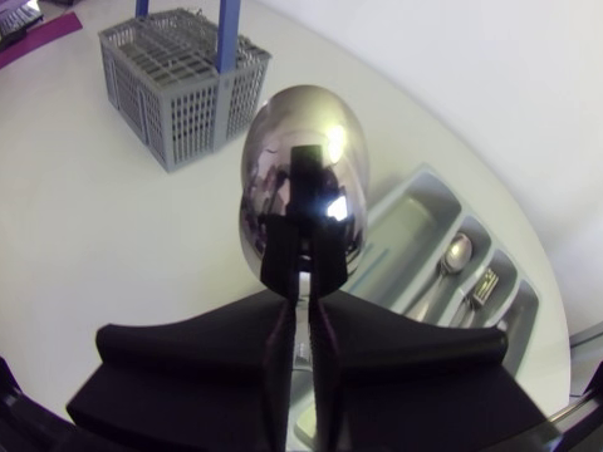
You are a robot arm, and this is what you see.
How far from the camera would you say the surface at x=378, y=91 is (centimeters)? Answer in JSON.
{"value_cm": 56.0}

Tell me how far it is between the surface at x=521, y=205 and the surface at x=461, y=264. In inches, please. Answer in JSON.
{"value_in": 15.2}

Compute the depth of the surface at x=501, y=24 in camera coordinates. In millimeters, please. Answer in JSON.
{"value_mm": 359}

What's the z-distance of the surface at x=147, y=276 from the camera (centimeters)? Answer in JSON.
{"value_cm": 24.9}

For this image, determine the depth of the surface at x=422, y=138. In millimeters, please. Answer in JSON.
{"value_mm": 508}

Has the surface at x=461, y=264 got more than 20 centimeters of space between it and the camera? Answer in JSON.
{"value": true}

